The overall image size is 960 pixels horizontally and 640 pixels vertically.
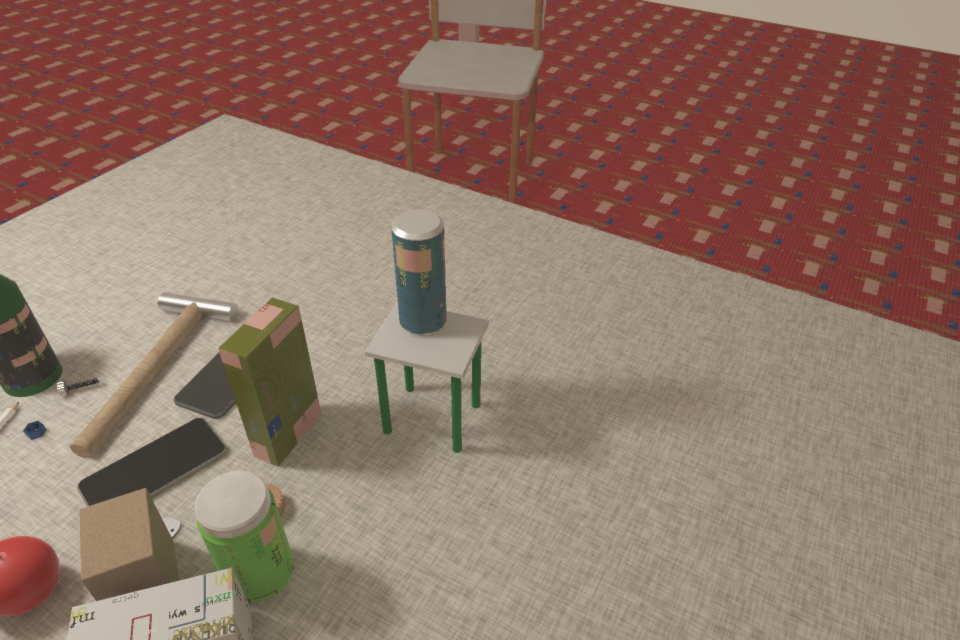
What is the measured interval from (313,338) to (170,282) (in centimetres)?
27.0

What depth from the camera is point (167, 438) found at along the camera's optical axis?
2.661 ft

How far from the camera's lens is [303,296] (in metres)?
1.026

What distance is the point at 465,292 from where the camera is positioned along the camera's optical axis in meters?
1.038

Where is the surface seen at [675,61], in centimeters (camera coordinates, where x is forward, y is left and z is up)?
(366.9, -104.5, 138.1)

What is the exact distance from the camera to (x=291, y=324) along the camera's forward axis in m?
0.734

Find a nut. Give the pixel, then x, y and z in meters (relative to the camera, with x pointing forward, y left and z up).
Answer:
(33,427), at (0.826, 0.537, -0.129)

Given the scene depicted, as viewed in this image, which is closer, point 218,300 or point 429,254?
point 429,254

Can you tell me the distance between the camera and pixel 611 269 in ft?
3.563

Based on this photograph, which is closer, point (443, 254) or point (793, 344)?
point (443, 254)

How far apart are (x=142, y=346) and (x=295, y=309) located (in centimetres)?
34.0

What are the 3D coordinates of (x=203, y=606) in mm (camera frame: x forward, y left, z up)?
(586, 236, -244)

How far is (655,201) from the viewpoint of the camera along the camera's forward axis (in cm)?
259.3

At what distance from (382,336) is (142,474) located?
0.314 m

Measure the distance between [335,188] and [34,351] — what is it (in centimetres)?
57.7

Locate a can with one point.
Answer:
(420, 271)

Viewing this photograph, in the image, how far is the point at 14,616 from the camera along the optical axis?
0.658m

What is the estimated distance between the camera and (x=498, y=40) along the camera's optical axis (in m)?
3.877
